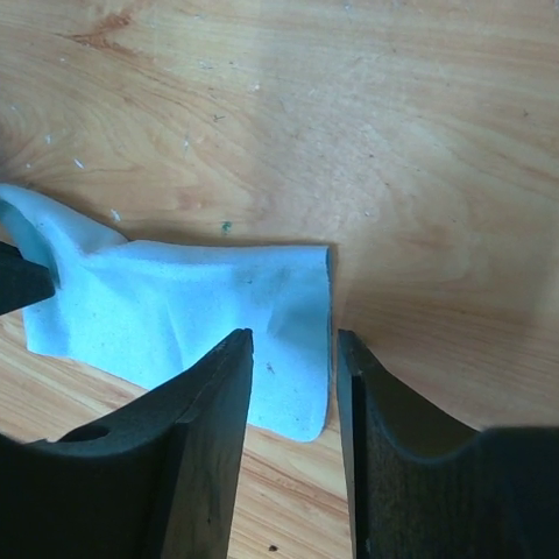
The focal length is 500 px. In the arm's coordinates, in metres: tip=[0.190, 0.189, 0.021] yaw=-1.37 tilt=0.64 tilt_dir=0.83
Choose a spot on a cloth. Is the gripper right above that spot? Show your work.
Cloth: at (151, 299)
Spot straight below the gripper: (303, 332)
Gap right in the picture ≈ -0.056 m
Gap up in the picture ≈ 0.002 m
Picture right, in the arm's axes = (cos(yaw), sin(yaw)) = (cos(-1.37), sin(-1.37)) = (0.199, -0.980)
Picture up, in the arm's axes = (-sin(yaw), cos(yaw)) = (0.980, 0.199)
Move = gap right · picture right + gap up · picture up = -0.056 · (0.199, -0.980) + 0.002 · (0.980, 0.199) = (-0.009, 0.055) m
New position = tip + move = (0.190, 0.189) + (-0.009, 0.055) = (0.181, 0.244) m
Length of the move = √((-0.009)² + 0.055²) = 0.056 m
Lined up (within 0.02 m)? 0.056 ≥ 0.02, so no
